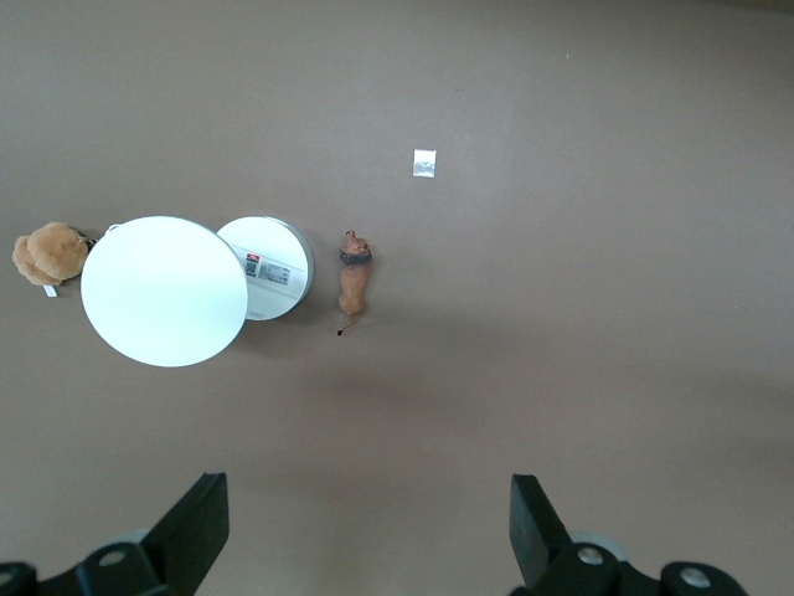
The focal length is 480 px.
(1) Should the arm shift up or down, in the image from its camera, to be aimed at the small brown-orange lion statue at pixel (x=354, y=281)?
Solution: up
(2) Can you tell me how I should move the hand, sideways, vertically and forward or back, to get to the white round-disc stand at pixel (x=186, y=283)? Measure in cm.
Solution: left by 15.0 centimeters, then up by 6.0 centimeters, then forward by 19.9 centimeters
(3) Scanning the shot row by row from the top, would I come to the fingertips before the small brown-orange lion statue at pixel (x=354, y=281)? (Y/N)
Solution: N
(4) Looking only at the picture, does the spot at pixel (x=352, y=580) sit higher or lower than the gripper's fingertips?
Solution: lower
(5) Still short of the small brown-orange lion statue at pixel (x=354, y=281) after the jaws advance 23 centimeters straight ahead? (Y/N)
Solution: Y
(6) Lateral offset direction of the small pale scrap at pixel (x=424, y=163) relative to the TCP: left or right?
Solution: right
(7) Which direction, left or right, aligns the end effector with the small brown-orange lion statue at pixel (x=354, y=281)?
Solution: left
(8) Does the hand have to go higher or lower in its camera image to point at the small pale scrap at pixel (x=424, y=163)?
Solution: up
